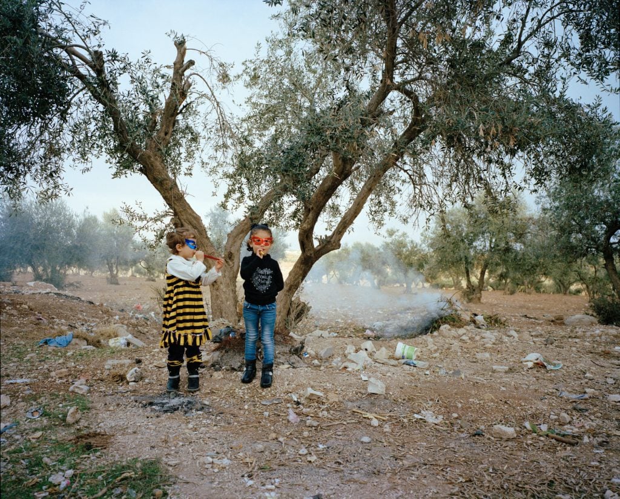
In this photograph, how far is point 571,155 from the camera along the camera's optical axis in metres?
7.72

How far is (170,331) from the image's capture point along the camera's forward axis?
4.86 meters

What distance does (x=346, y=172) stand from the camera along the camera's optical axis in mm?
8078

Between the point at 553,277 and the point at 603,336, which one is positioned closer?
the point at 603,336

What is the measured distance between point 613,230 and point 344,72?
1157 centimetres

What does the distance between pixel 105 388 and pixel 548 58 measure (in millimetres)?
9264

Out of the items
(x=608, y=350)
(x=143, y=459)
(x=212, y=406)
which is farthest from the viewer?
(x=608, y=350)

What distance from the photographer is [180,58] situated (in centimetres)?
889

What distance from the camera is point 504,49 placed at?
293 inches

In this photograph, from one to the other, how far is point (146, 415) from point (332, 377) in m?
2.60

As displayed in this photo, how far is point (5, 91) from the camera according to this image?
5.93 metres

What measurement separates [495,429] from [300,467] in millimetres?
2286

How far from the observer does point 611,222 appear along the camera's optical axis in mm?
13664

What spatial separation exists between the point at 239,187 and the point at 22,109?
4.27 meters

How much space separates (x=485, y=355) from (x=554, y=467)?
14.2 feet

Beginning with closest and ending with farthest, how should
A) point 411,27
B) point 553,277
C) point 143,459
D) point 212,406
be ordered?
point 143,459, point 212,406, point 411,27, point 553,277

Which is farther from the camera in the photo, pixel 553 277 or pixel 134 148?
pixel 553 277

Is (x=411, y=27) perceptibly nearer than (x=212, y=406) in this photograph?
No

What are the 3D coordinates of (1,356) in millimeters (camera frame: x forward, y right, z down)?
(3627, -2739, 951)

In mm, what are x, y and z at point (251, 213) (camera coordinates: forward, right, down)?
(7781, -1113, -680)

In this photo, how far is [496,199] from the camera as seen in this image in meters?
8.48

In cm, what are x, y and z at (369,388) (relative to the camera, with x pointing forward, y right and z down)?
(539, 78, 184)

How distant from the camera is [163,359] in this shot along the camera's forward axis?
6.40m
